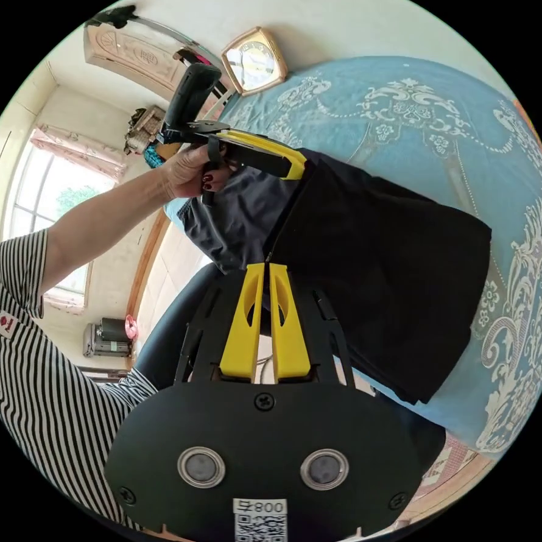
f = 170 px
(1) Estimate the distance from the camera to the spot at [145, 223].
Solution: Approximately 220 cm.
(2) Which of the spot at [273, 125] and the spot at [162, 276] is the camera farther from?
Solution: The spot at [162, 276].
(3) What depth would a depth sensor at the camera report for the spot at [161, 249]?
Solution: Approximately 216 cm.
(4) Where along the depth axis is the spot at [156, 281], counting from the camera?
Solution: Approximately 201 cm.
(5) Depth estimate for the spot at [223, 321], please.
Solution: Approximately 8 cm.
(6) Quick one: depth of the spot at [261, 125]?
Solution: Approximately 45 cm.
